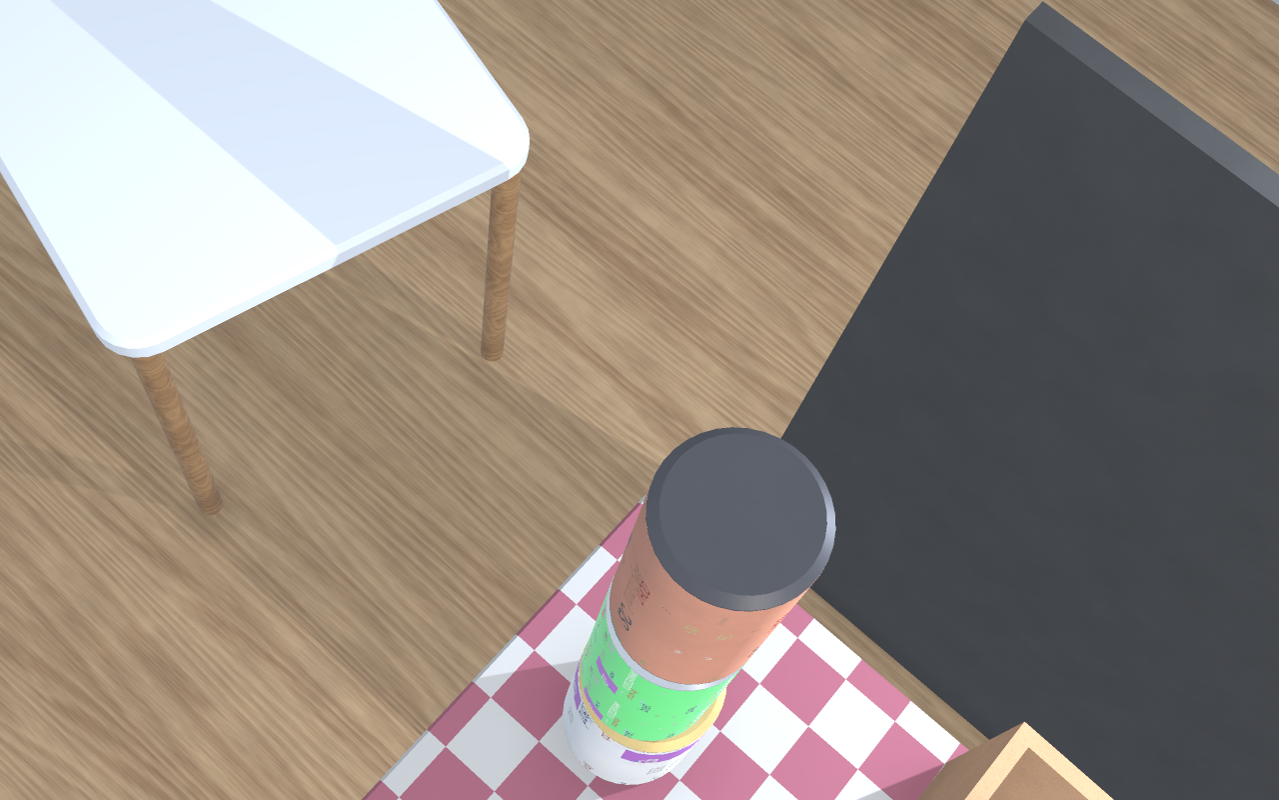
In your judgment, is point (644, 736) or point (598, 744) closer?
point (644, 736)

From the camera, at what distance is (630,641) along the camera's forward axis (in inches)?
22.67

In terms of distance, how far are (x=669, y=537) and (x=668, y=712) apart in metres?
0.174

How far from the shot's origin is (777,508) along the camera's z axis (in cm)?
49.6

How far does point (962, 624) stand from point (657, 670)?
3.295ft

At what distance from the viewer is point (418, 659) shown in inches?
64.39

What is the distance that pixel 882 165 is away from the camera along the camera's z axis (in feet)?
6.499

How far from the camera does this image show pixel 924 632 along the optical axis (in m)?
1.597

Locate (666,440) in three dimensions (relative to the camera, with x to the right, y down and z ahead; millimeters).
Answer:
(34, 50, 1780)

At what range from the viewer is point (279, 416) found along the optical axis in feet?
5.669

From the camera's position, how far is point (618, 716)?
0.671 metres

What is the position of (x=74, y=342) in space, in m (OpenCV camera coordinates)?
(-0.673, -0.068, 1.732)

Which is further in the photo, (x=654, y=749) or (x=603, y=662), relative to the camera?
(x=654, y=749)

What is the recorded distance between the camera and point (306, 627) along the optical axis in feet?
5.359

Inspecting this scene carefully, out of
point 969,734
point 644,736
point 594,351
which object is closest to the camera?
point 644,736

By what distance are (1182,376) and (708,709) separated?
1.589 ft

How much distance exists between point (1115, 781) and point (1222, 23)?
3.947 feet

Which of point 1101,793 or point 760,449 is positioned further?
point 1101,793

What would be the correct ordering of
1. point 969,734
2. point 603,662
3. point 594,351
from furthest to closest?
point 594,351
point 969,734
point 603,662

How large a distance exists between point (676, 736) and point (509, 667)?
14.6cm

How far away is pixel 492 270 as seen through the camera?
158.1 centimetres

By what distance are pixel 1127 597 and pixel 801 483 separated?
2.811 feet

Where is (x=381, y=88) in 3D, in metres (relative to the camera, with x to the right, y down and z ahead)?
(-0.246, -0.296, 1.385)
